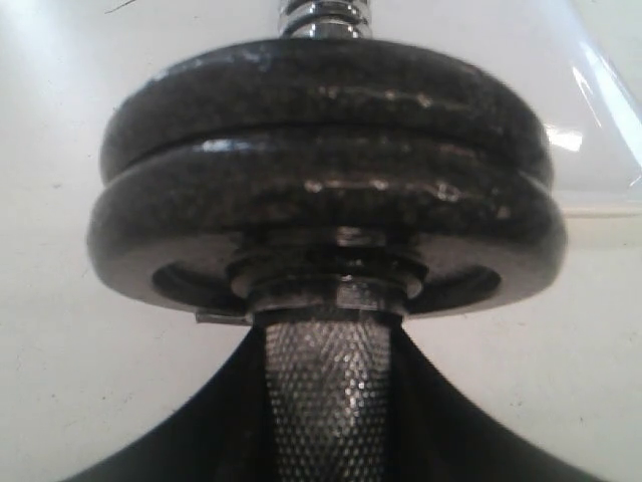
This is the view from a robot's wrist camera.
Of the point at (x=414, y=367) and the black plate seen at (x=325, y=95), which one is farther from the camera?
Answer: The point at (x=414, y=367) is deeper.
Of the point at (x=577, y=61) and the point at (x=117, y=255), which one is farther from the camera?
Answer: The point at (x=577, y=61) is deeper.
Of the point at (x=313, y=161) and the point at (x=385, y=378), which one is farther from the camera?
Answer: The point at (x=385, y=378) is deeper.
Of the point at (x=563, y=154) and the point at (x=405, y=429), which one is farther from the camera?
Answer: The point at (x=563, y=154) is deeper.
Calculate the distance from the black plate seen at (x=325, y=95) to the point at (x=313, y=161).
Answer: Estimated: 0.3 in.
